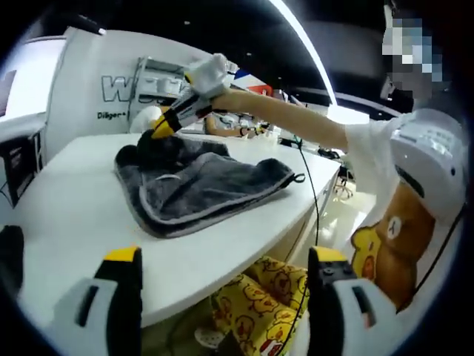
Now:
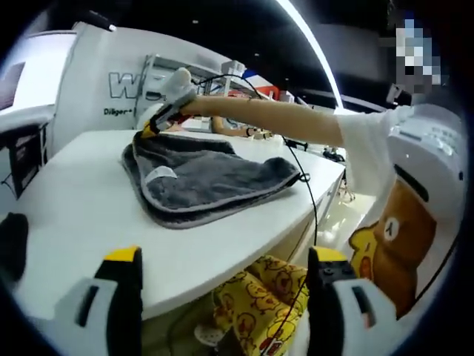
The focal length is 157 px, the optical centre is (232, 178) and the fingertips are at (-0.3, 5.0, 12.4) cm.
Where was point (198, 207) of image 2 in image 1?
[189, 217]
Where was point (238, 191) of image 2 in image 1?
[230, 196]
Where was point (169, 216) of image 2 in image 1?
[161, 226]
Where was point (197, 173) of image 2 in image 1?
[189, 178]
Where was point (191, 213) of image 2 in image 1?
[182, 223]
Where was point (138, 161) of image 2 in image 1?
[131, 167]
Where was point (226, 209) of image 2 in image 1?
[217, 215]
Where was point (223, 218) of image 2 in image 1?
[215, 225]
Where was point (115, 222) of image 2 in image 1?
[109, 233]
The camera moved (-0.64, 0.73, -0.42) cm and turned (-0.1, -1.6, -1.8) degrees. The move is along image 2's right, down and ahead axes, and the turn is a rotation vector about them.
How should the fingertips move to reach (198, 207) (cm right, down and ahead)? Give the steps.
Same point in image 1: (189, 217)
Lens distortion: small
Without the rotation = (189, 217) rotated by (0.1, 1.6, 1.8) degrees = (193, 215)
Disparity in y = 215 − 207 = 8 px, too small to triangulate
Estimated depth ≈ 18.7 cm
Right of the camera ≈ -4.2 cm
Down from the camera ≈ 3.6 cm
Offset = (right, down, depth) − fingertips = (-4.2, 3.6, 18.7) − (-0.3, 5.0, 12.4) = (-3.9, -1.4, 6.3) cm
Between the fingers? no
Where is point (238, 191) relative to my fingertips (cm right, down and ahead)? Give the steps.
Same point in image 1: (230, 196)
Lens distortion: small
Without the rotation = (230, 196) rotated by (0.1, 1.6, 1.8) degrees = (234, 196)
Disparity in y = 196 − 191 = 5 px, too small to triangulate
Estimated depth ≈ 25.2 cm
Right of the camera = (x − centre x) × depth ÷ focal length = (238 − 232) × 25.2 ÷ 157 = 1.0 cm
Down from the camera = (y − centre y) × depth ÷ focal length = (191 − 178) × 25.2 ÷ 157 = 2.1 cm
Offset = (right, down, depth) − fingertips = (1.0, 2.1, 25.2) − (-0.3, 5.0, 12.4) = (1.3, -2.9, 12.8) cm
Between the fingers? no
